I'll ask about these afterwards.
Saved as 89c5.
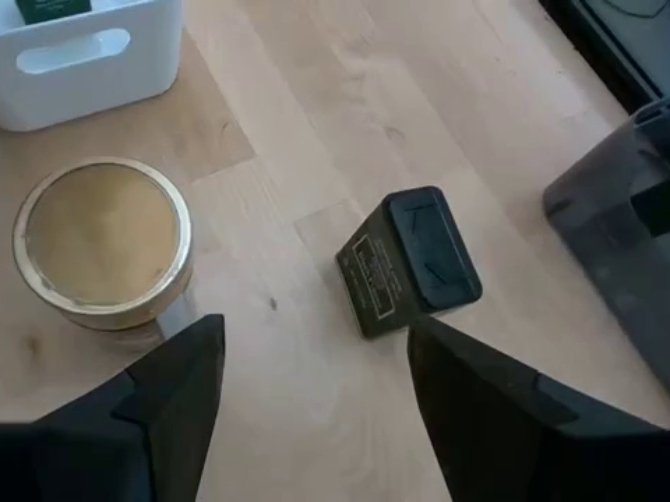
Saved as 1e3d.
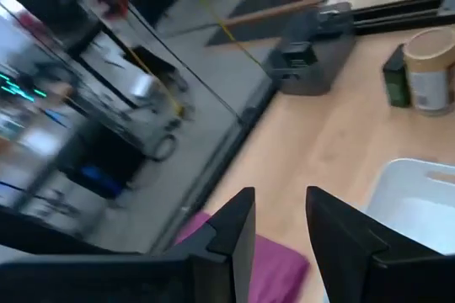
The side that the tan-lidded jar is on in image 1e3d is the right.
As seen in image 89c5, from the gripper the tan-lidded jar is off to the left.
